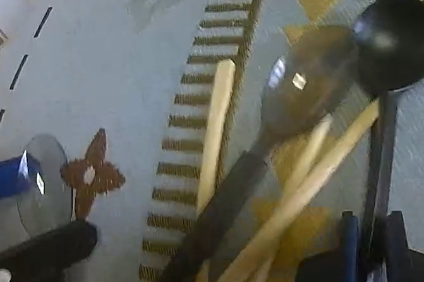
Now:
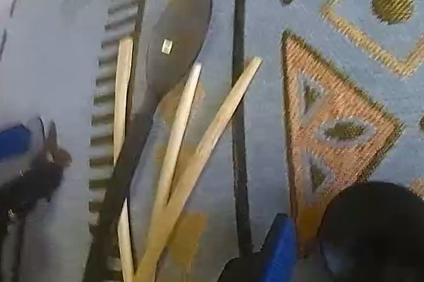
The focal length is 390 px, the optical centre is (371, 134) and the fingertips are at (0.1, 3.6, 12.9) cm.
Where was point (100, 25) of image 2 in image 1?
[187, 36]
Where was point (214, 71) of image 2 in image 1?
[348, 128]
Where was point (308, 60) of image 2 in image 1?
out of view
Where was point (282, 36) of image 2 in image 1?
out of view
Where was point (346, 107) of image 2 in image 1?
out of view
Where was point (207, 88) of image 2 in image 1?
[343, 146]
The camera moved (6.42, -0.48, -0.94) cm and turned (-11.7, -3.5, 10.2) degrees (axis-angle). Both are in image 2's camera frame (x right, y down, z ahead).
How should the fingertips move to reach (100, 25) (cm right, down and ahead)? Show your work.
In image 1: (187, 36)
Lens distortion: too large to triangulate
Depth by eye ≈ 17.7 cm
Right of the camera ≈ -15.5 cm
Down from the camera ≈ -6.2 cm
Offset = (right, down, depth) - fingertips = (-15.5, -6.2, 17.7) - (0.1, 3.6, 12.9) = (-15.6, -9.8, 4.8) cm
Between the fingers? no
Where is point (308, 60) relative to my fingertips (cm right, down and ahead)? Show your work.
In image 1: out of view, so can't triangulate
Depth by eye ≈ 15.0 cm
Right of the camera = (x - centre x) * depth / focal length = (308 - 371) * 15.0 / 390 = -2.4 cm
Down from the camera = (y - centre y) * depth / focal length = (60 - 134) * 15.0 / 390 = -2.8 cm
Offset = (right, down, depth) - fingertips = (-2.4, -2.8, 15.0) - (0.1, 3.6, 12.9) = (-2.5, -6.4, 2.1) cm
Between the fingers? no
